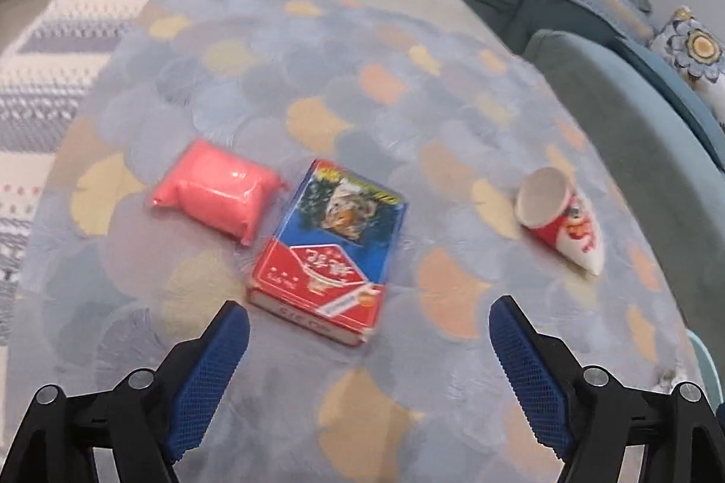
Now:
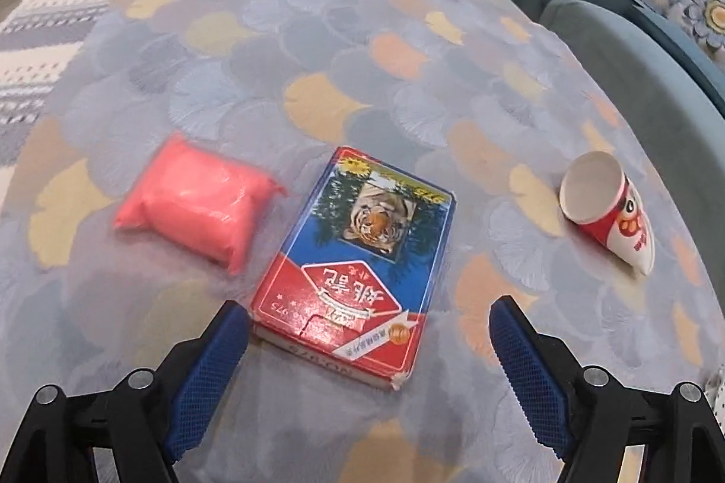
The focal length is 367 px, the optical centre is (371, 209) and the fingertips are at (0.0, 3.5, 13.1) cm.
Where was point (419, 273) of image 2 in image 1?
[379, 254]
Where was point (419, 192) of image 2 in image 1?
[379, 195]
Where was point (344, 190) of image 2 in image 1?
[320, 192]
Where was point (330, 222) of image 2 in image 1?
[310, 215]
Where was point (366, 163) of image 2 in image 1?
[338, 172]
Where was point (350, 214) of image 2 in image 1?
[325, 209]
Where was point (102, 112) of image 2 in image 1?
[134, 116]
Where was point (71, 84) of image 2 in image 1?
[104, 90]
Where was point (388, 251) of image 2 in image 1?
[356, 238]
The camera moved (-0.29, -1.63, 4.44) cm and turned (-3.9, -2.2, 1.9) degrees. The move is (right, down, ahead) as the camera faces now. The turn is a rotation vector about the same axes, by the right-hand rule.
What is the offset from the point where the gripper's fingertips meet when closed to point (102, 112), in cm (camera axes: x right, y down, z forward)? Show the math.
Match in image 1: (134, 116)
Lens distortion: too large to triangulate
Depth ≈ 15.6 cm
Right of the camera ≈ -14.7 cm
Down from the camera ≈ -5.3 cm
From the fingertips = (right, down, depth) - fingertips = (-14.7, -5.3, 15.6) - (0.0, 3.5, 13.1) = (-14.7, -8.8, 2.5) cm
Between the fingers? no
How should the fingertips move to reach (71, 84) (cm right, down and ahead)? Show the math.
Match in image 1: (104, 90)
Lens distortion: too large to triangulate
Depth ≈ 16.0 cm
Right of the camera ≈ -18.6 cm
Down from the camera ≈ -7.8 cm
From the fingertips = (right, down, depth) - fingertips = (-18.6, -7.8, 16.0) - (0.0, 3.5, 13.1) = (-18.6, -11.3, 2.9) cm
Between the fingers? no
